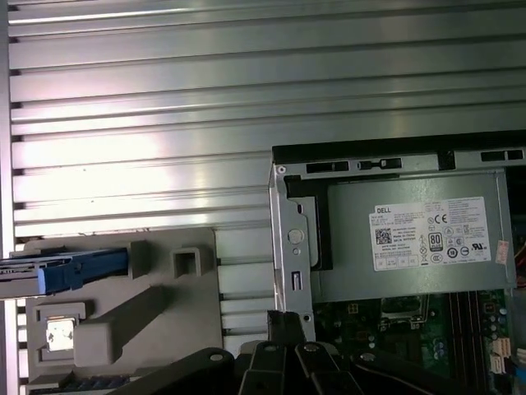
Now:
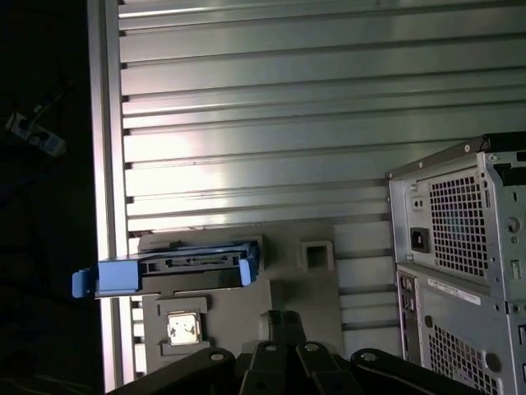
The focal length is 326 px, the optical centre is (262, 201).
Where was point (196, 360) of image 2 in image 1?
on the gripper
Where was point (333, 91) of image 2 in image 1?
[220, 99]
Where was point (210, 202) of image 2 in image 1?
[98, 208]
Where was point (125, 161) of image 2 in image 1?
[14, 167]
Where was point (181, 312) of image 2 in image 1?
[60, 317]
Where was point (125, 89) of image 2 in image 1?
[14, 95]
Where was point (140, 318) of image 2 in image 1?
[24, 323]
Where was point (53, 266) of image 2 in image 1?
hidden
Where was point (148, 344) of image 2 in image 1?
[29, 349]
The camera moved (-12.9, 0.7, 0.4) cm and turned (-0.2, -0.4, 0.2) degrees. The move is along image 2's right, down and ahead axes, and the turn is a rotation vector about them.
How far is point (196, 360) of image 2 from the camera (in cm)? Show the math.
Same point in image 1: it moves with the camera, so can't triangulate
Estimated depth ≈ 10.3 cm
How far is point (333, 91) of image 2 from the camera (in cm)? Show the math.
Same point in image 1: (220, 99)
Lens distortion: small
Without the rotation = (220, 99) rotated by (0.2, 0.4, -0.2) degrees = (222, 98)
Parallax in x = 222 - 333 = -111 px
Pixels from centre = 222 - 262 = -40 px
Depth = (focal length × move right - pixels from centre × move ahead) / parallax = (326 × (-12.9) - (-40) × 0.4) / (-111) = (-4205.4 - (-16)) / (-111) = -4189.4 / (-111) = 37.7 cm
